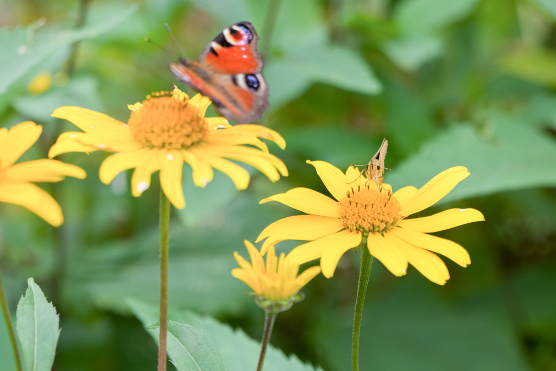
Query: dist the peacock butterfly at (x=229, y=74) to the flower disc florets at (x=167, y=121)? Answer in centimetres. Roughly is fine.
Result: About 5 cm apart.
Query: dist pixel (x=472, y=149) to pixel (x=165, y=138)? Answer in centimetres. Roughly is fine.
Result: About 20 cm apart.
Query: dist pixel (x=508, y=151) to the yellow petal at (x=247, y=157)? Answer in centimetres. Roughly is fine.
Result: About 21 cm apart.
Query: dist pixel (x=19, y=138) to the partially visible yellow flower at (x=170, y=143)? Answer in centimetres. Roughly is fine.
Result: About 4 cm apart.
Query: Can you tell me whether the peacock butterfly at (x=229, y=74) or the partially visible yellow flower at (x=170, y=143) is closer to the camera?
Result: That would be the partially visible yellow flower.
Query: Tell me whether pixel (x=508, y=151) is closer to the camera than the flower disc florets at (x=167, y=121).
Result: Nope
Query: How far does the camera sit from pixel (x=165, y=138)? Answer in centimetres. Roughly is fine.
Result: Around 21 cm.
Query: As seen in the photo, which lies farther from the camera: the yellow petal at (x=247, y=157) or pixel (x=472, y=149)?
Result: It would be pixel (x=472, y=149).
